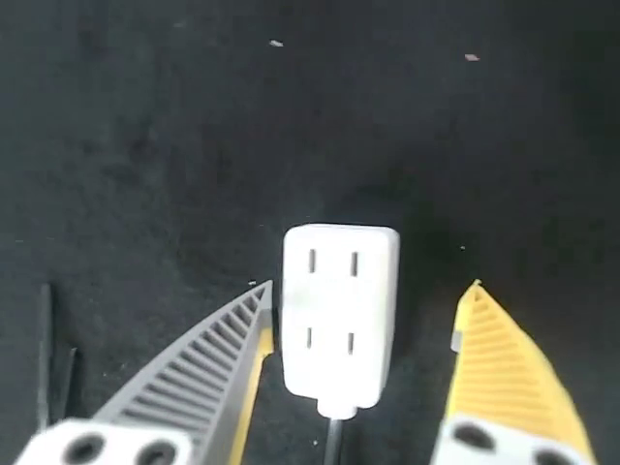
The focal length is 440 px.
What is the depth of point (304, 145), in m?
0.148
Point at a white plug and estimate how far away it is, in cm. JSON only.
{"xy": [341, 268], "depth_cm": 11.5}
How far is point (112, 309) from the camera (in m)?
0.172
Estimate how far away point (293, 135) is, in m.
0.149
